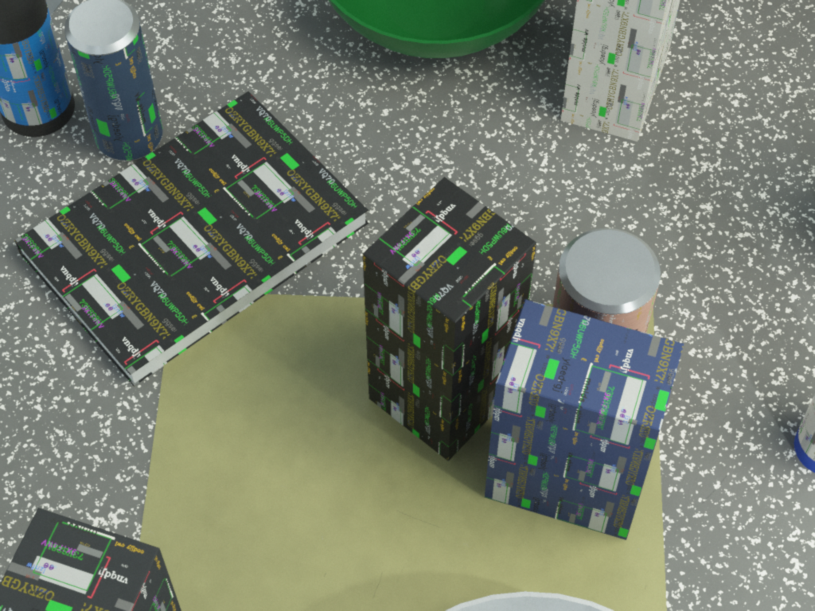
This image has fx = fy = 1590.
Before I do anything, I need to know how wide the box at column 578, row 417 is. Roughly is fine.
around 0.10 m
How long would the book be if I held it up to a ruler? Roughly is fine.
around 0.22 m
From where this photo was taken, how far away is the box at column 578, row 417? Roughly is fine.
around 0.94 m
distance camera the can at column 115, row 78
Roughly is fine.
around 1.13 m
